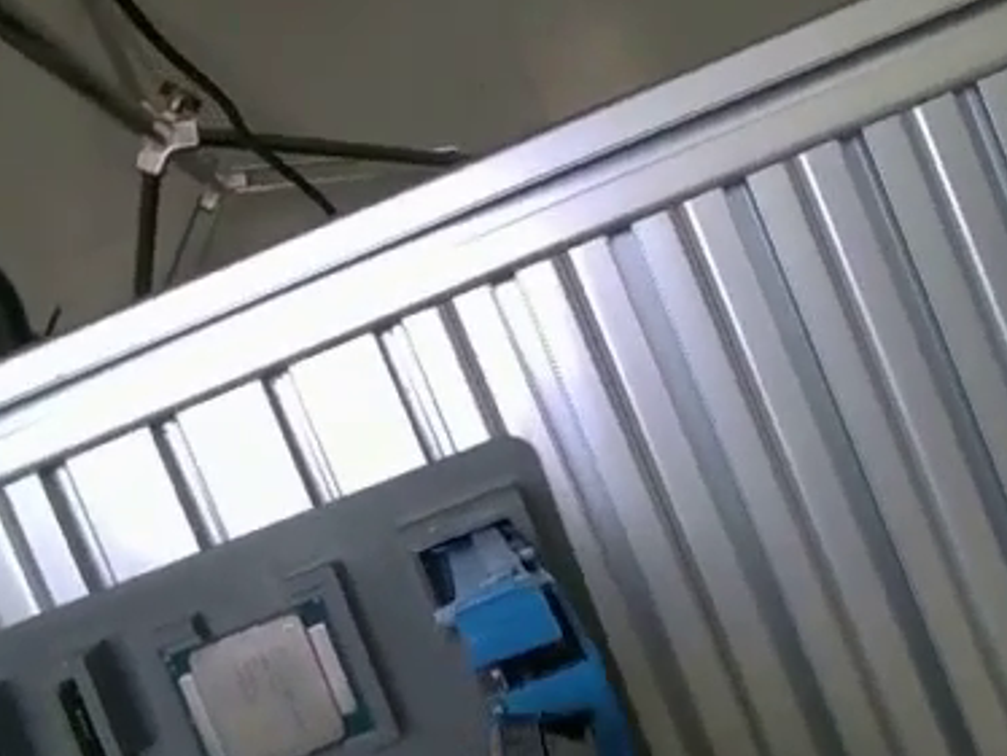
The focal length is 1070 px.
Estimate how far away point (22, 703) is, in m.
0.331
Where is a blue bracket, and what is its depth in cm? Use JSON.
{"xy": [504, 609], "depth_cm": 18.8}
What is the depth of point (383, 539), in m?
0.334
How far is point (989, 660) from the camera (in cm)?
34.2
